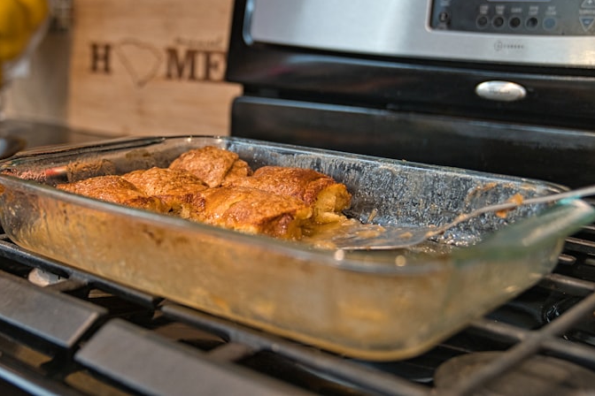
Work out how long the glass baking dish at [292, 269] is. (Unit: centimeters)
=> I'd say 33.1cm.
